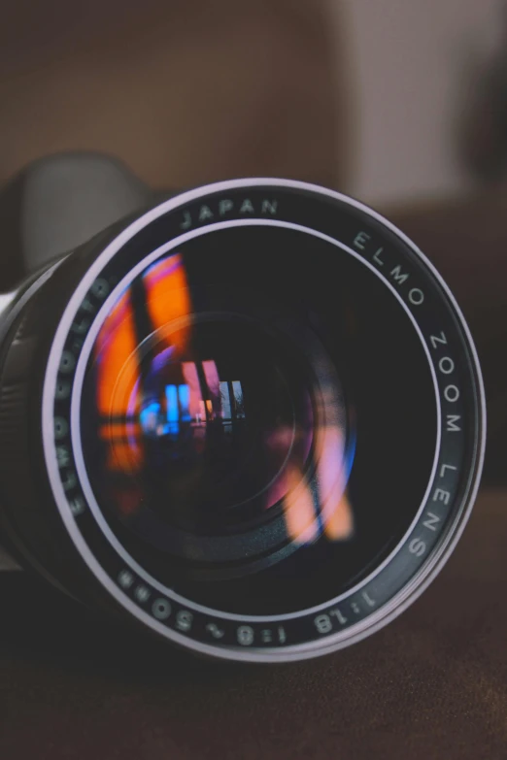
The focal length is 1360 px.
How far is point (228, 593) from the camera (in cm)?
15.2
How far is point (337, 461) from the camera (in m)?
0.17
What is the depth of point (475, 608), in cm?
16.6
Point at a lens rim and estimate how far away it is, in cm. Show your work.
Position in the image: (435, 551)
Endpoints: (175, 198), (346, 644)
Apparent span = √((346 − 175)² + (644 − 198)²) = 478 px
Physical span ≈ 5.1 cm
Distance = focal length × physical span / apparent span = 1360 × 5.1 / 478 = 14.5 cm
